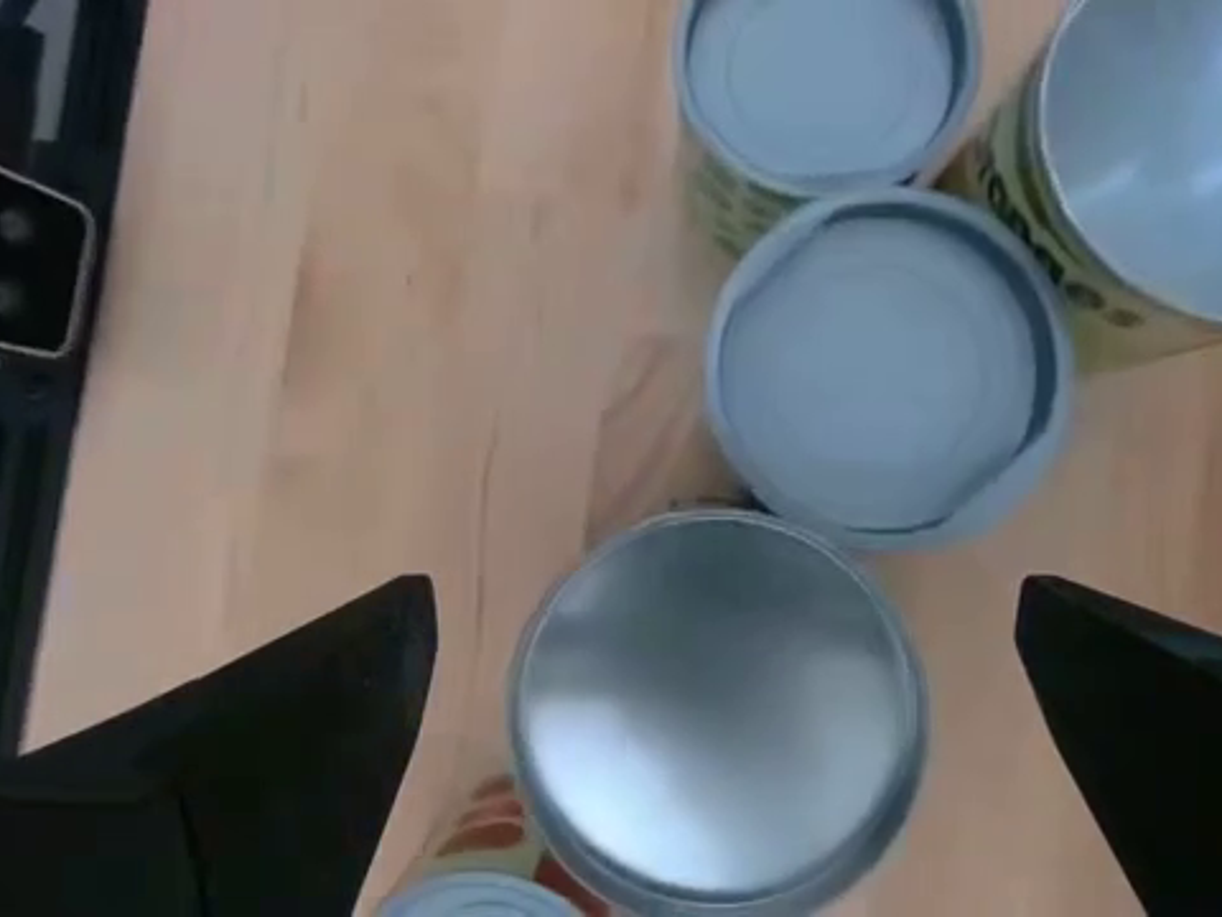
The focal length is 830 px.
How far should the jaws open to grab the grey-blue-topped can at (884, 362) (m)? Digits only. 0.063
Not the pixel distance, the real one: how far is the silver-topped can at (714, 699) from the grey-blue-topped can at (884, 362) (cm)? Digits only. 6.7
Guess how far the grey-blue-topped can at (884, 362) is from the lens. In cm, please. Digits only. 15.0
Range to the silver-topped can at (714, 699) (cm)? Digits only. 13.1
